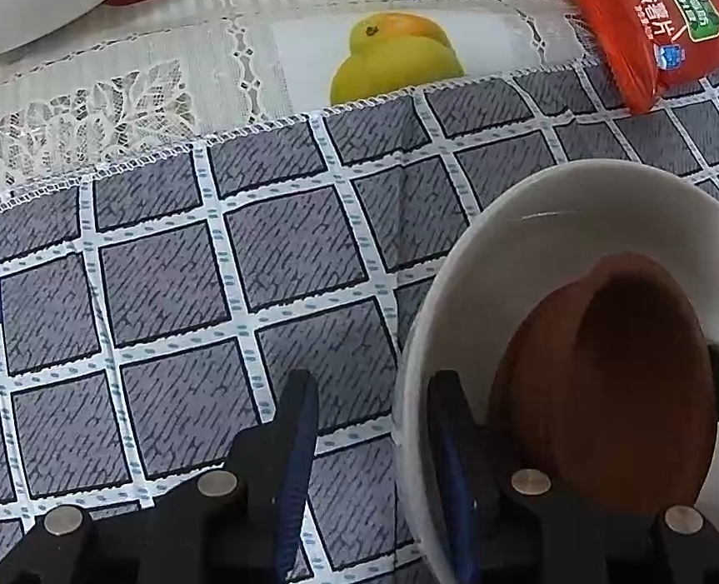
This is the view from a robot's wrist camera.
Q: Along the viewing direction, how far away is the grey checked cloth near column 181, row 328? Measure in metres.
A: 0.146 m
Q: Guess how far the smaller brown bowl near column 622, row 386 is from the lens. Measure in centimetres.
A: 11.6 cm
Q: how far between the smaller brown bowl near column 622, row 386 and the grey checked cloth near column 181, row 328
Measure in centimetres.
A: 12.3 cm
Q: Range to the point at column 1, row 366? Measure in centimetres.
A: 13.5 cm
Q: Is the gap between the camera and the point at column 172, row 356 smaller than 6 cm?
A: nope
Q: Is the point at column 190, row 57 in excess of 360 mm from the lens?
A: nope
